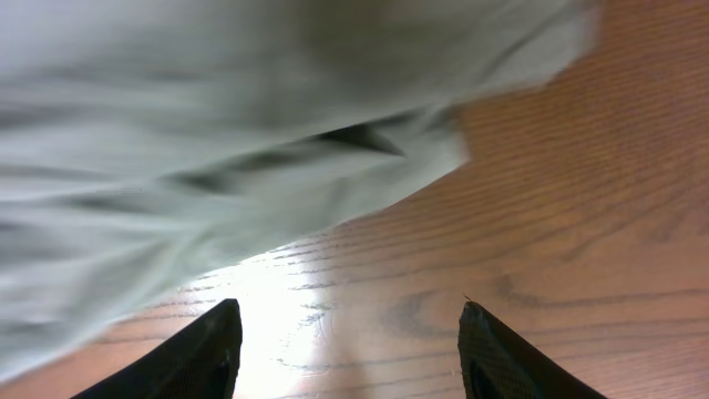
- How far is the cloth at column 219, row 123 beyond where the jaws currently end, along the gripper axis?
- Around 5.2 inches to go.
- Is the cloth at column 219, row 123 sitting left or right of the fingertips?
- Left, I think.
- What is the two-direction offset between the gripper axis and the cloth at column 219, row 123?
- You'd move 3.0 inches left and 1.0 inches up.
